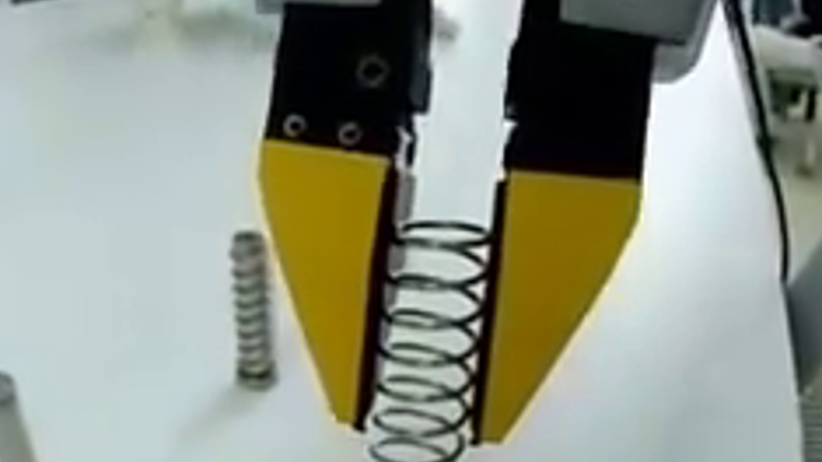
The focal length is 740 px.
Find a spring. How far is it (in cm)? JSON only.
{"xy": [428, 337], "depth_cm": 11.5}
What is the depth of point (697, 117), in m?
0.65
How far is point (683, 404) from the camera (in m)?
0.26
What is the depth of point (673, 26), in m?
0.11
